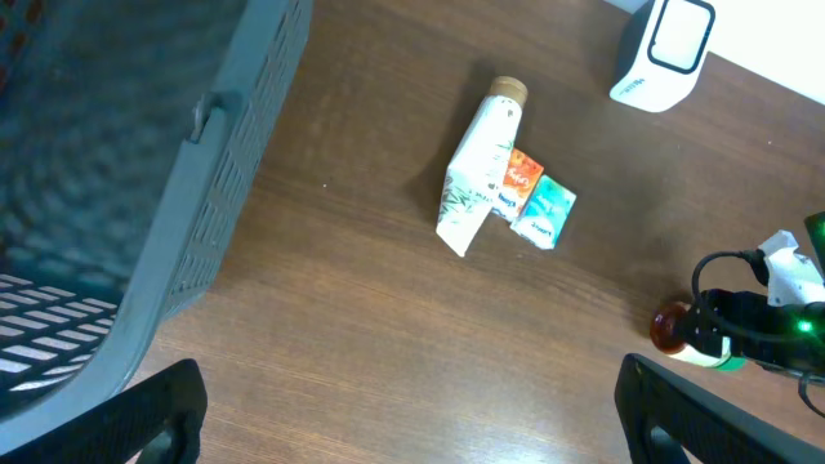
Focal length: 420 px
The lateral correction needed for the green packet is to the right.
For the fingertips to be even with the green packet, the arm must advance 0.373 m.
